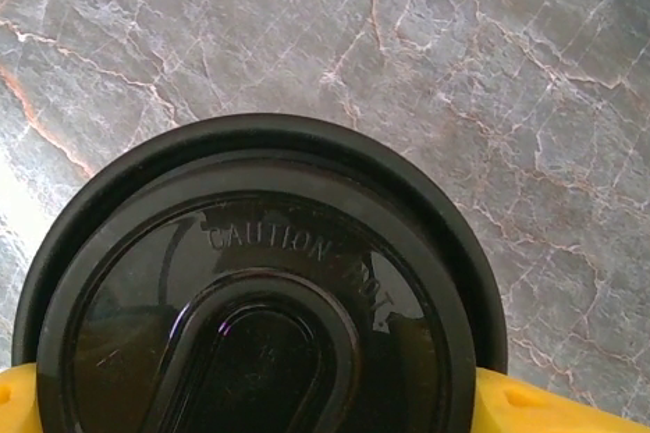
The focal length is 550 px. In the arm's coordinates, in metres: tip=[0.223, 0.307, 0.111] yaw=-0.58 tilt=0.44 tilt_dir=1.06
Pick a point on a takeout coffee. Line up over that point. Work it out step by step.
Takeout coffee: pixel (259, 347)
Spot straight below the gripper: (263, 400)
Gap right in the picture ≈ -0.001 m
Gap up in the picture ≈ 0.012 m
Picture right, in the arm's axes = (cos(yaw), sin(yaw)) = (cos(-0.58), sin(-0.58)) = (0.836, -0.548)
Picture up, in the arm's axes = (-sin(yaw), cos(yaw)) = (0.548, 0.836)
Move = gap right * picture right + gap up * picture up = -0.001 * (0.836, -0.548) + 0.012 * (0.548, 0.836) = (0.006, 0.011) m
Goal = tip + move = (0.223, 0.307) + (0.006, 0.011) = (0.229, 0.318) m
Length of the move = sqrt(0.006^2 + 0.011^2) = 0.013 m
Already lined up (within 0.02 m)? 0.013 < 0.02, so yes
